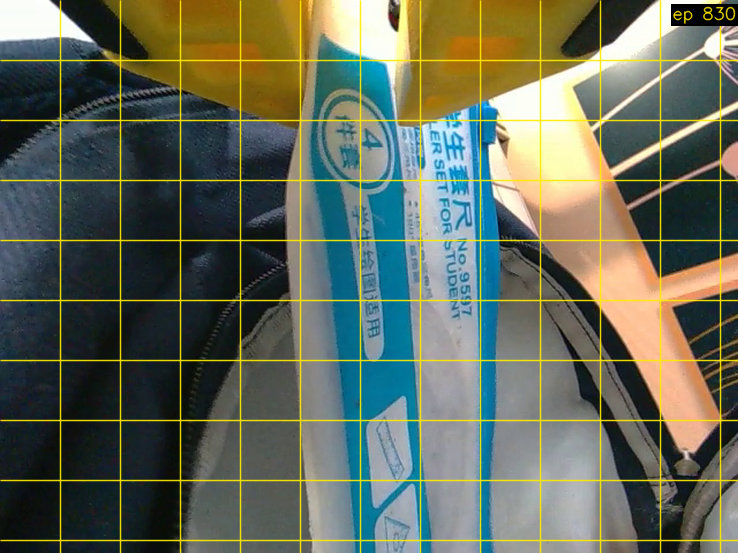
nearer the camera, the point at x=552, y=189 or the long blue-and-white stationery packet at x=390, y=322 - the long blue-and-white stationery packet at x=390, y=322
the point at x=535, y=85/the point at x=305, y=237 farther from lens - the point at x=535, y=85
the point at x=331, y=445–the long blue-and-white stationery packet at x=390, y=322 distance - 26 millimetres
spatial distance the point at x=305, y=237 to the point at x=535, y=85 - 743 millimetres
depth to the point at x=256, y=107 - 78 millimetres
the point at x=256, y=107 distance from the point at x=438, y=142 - 58 millimetres
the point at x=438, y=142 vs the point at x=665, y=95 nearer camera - the point at x=438, y=142
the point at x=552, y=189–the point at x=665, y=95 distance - 187 millimetres
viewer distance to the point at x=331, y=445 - 74 millimetres
